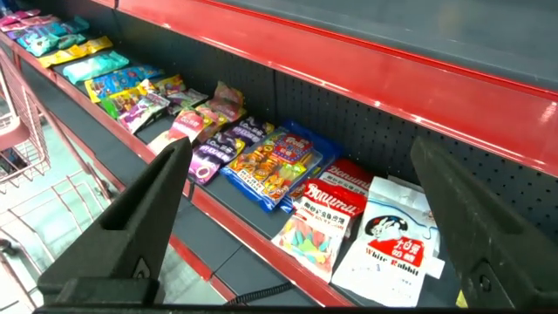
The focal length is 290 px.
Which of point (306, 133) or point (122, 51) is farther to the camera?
point (122, 51)

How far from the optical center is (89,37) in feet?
4.24

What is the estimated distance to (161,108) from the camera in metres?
0.83

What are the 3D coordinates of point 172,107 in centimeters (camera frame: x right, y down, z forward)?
(-30.6, -15.4, 85.7)

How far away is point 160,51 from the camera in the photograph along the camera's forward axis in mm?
1041

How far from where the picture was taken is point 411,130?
563 millimetres

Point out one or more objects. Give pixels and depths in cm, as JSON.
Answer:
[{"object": "white bag", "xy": [392, 240], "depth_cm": 49.5}]

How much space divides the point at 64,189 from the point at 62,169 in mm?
168

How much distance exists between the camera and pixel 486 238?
3.14 inches

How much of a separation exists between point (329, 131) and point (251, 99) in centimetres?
26.5

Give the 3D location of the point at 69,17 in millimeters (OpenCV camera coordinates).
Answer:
(-1044, -722, 1466)

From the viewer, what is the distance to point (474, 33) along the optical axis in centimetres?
20.1

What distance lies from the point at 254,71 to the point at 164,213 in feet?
2.34

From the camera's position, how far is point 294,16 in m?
0.23

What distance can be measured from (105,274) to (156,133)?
0.80 m

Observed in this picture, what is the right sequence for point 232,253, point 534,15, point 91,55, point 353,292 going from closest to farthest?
point 534,15 → point 353,292 → point 232,253 → point 91,55

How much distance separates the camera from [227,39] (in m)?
0.27
